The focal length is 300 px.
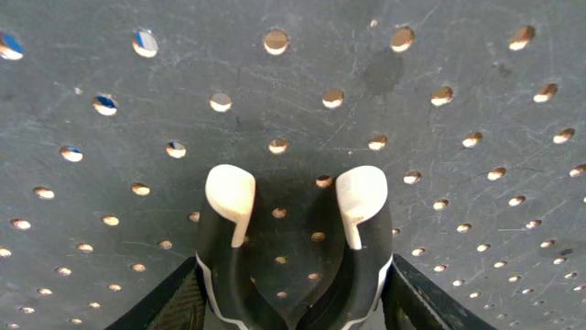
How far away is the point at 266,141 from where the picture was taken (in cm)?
7.3

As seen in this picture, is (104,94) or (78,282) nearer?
(104,94)

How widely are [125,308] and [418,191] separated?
126 mm

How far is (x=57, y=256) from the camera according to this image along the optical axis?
0.102m

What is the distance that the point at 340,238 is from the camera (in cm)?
10.1

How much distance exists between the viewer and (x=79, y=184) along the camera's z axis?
82 millimetres

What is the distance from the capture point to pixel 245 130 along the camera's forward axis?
71 mm

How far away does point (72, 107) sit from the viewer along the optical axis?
67 mm

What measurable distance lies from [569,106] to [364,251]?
62mm

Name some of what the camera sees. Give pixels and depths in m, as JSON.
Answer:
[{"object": "scratched pegboard", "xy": [439, 55], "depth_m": 0.062}]

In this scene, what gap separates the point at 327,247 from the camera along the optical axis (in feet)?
0.342

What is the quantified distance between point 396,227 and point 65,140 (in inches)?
3.92

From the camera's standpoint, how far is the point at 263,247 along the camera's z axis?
102 mm

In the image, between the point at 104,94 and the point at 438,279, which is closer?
the point at 104,94

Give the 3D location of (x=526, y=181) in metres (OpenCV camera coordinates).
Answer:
(0.074, 0.005, 0.091)

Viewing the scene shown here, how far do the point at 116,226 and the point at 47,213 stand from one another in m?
0.020

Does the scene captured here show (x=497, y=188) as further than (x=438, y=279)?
No

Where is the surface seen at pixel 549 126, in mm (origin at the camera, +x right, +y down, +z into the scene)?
(69, -10, 77)
